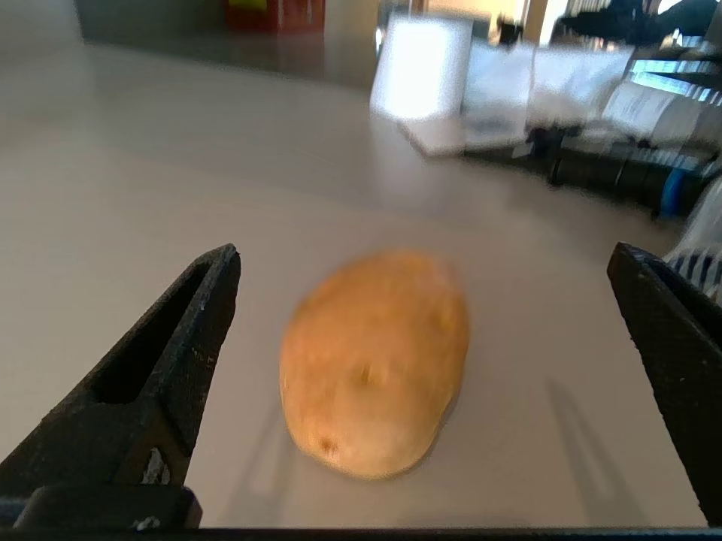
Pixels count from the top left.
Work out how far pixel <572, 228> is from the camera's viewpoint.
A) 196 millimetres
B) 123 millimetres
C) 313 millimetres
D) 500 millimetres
C
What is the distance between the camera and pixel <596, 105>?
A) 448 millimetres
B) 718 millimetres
A
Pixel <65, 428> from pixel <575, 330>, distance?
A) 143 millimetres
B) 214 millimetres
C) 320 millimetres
B
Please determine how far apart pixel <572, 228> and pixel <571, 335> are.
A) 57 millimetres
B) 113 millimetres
B
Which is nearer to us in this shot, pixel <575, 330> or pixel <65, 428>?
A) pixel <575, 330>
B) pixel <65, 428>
B
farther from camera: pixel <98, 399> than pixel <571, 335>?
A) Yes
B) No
B
